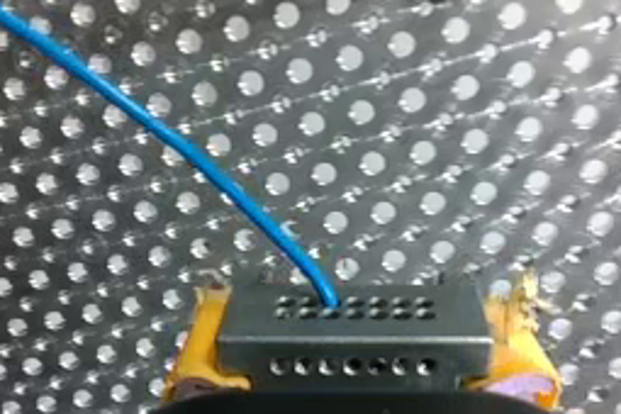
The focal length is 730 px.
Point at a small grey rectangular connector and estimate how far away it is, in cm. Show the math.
Pixel: (405, 339)
Edge pixels: (220, 336), (488, 336)
Size in the image = 488 - 220 = 268 px
Physical size ~ 4.3 cm
Depth = focal length * physical size / size in the image = 730 * 4.3 / 268 = 11.7 cm
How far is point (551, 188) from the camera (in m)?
0.275
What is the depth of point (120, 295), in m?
0.326
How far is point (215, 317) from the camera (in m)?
0.129
